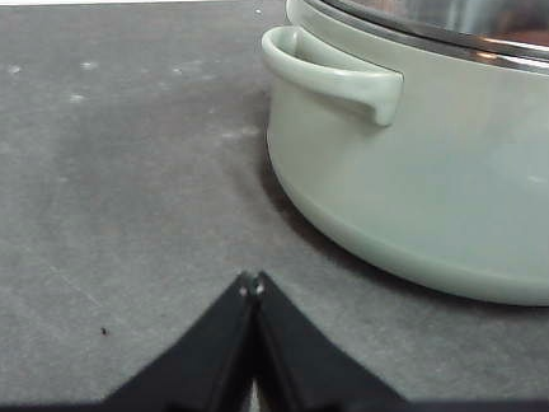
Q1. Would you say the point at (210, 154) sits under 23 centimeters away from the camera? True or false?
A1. False.

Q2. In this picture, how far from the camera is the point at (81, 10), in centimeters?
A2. Looks like 65.8 centimeters.

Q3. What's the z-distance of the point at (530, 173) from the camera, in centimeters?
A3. The depth is 23.9 centimeters.

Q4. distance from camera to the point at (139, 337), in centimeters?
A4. Around 27.0 centimeters.

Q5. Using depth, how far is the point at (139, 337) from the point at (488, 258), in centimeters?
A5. Around 16.3 centimeters, point to point.

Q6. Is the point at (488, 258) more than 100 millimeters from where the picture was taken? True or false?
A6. True.

